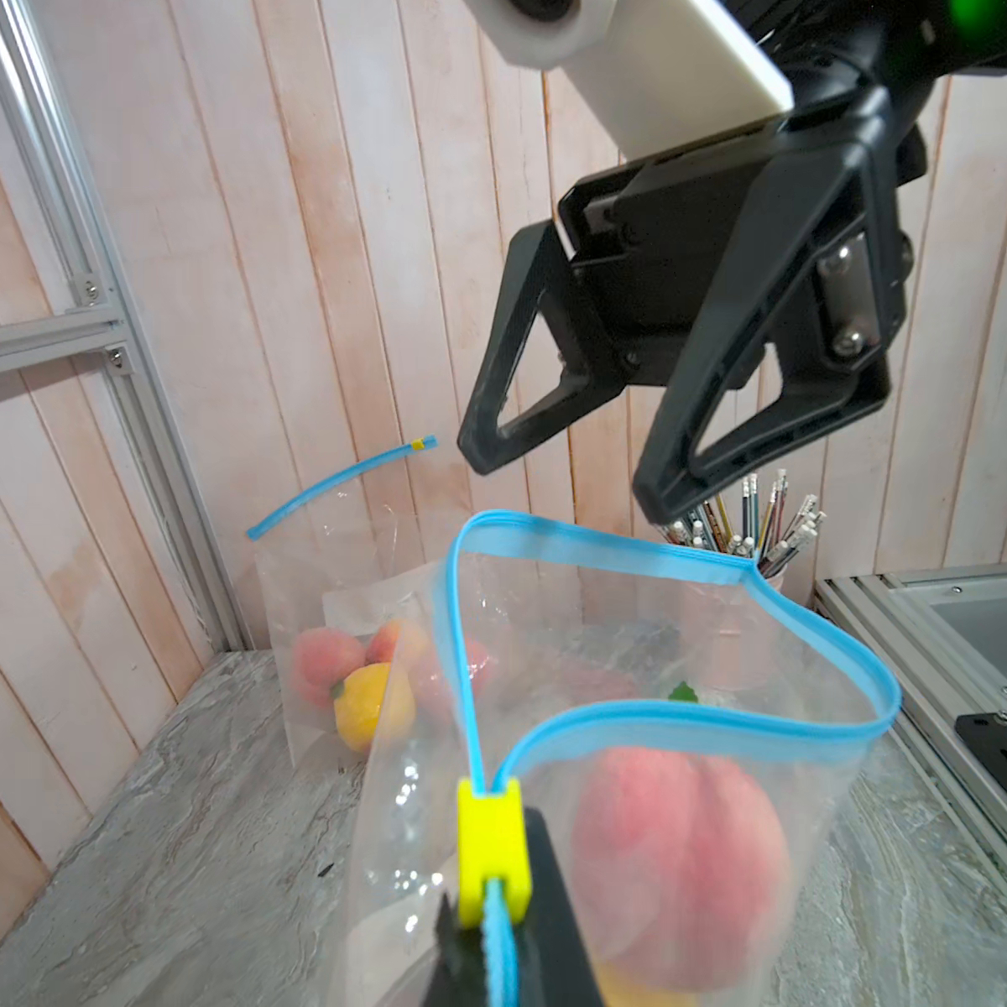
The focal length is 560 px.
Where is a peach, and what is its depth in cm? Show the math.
Position in the image: (326, 652)
Opposite edges: (295, 639), (343, 680)
Apparent size = √((343 - 295)² + (680 - 639)²) = 63 px
Actual size ≈ 5.9 cm
Distance = focal length · actual size / apparent size = 560 · 5.9 / 63 = 52.4 cm
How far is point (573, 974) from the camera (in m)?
0.06
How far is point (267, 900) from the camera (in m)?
0.41
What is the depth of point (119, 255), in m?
0.53
